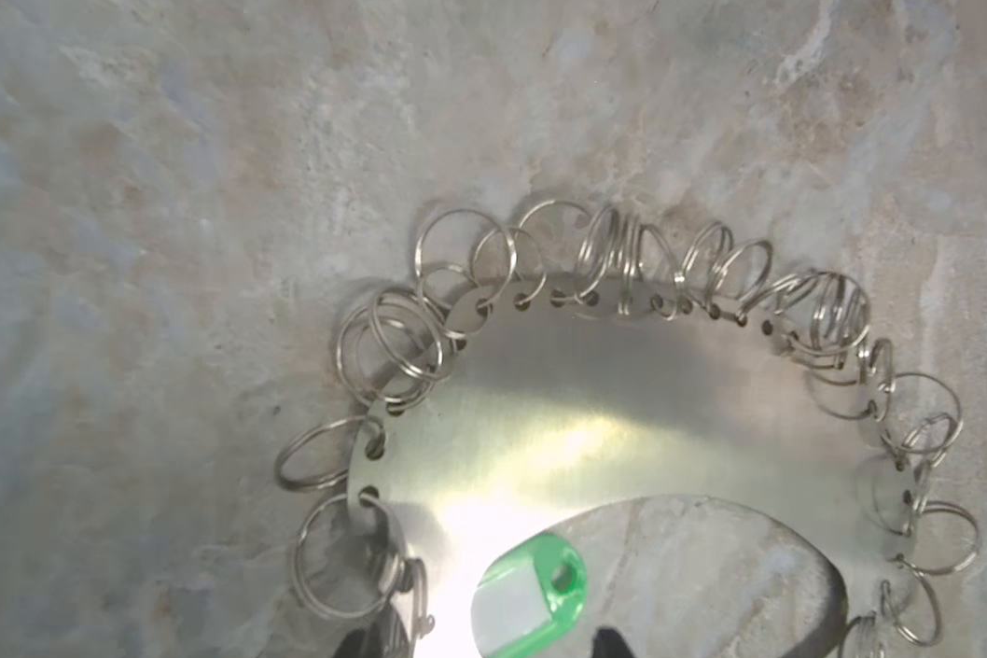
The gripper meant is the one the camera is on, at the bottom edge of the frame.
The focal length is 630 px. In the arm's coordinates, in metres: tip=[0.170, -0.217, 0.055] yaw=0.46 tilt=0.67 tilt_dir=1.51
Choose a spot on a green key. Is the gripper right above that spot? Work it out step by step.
Green key: at (538, 604)
Spot straight below the gripper: (407, 564)
Gap right in the picture ≈ 0.031 m
Gap up in the picture ≈ -0.012 m
Picture right, in the arm's axes = (cos(yaw), sin(yaw)) = (cos(0.46), sin(0.46)) = (0.896, 0.444)
Picture up, in the arm's axes = (-sin(yaw), cos(yaw)) = (-0.444, 0.896)
Move = gap right × picture right + gap up × picture up = 0.031 × (0.896, 0.444) + (-0.012) × (-0.444, 0.896) = (0.033, 0.003) m
Goal = tip + move = (0.170, -0.217) + (0.033, 0.003) = (0.203, -0.214) m
Length of the move = √(0.033² + 0.003²) = 0.033 m
Lined up (within 0.02 m)? 0.033 ≥ 0.02, so no
